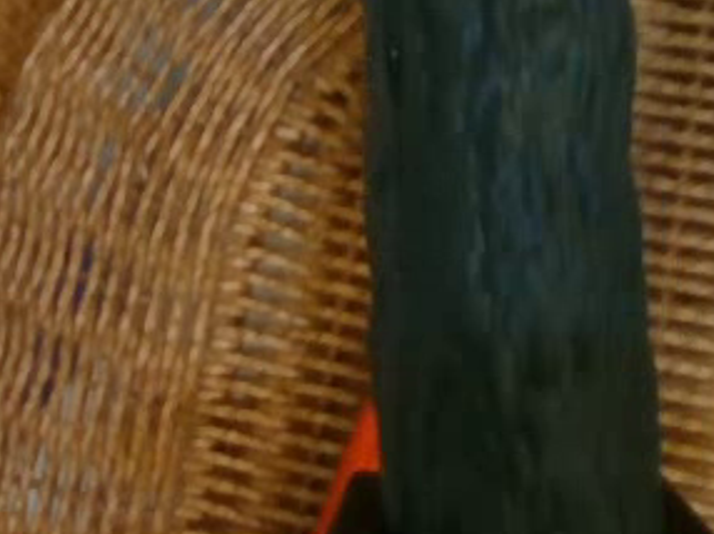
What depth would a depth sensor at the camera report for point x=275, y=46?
Estimated at 31.5 cm.

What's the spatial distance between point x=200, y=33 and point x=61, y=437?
Straight line: 8.7 cm.

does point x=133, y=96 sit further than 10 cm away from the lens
yes

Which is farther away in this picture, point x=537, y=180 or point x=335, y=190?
Point x=335, y=190, it's more distant.

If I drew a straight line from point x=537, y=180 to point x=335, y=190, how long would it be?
It's about 17.7 cm.

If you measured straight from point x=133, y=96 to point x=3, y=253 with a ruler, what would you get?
Just about 4.2 cm.

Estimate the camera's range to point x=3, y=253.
Approximately 29.0 cm.

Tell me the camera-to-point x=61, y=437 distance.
That's 29.6 cm.

